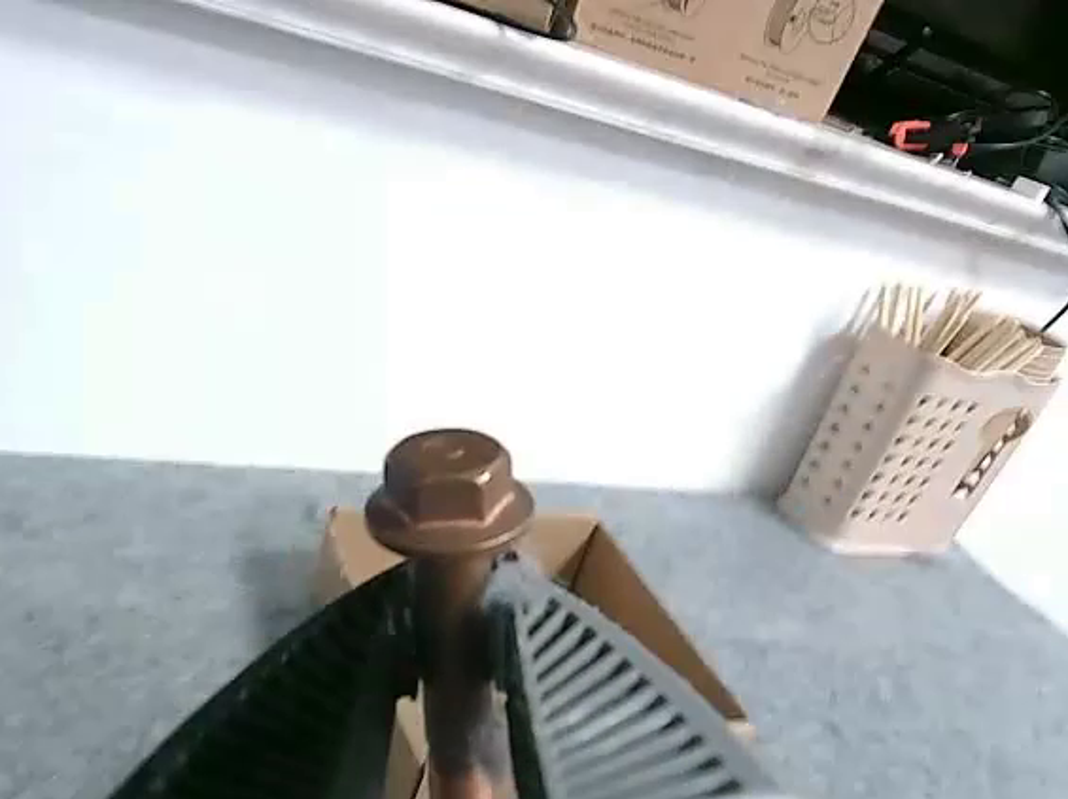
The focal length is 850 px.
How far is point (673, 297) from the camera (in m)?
0.547
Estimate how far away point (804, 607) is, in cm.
53.9
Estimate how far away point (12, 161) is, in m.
0.386
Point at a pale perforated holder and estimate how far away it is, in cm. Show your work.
Location: (921, 442)
Opposite edges: (862, 552), (956, 367)
Apparent span = √((956 − 862)² + (552 − 367)²) = 208 px
Physical span ≈ 15.0 cm
Depth = focal length × physical span ÷ apparent span = 850 × 15.0 ÷ 208 = 61.3 cm
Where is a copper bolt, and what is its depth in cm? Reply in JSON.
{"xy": [447, 495], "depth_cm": 10.4}
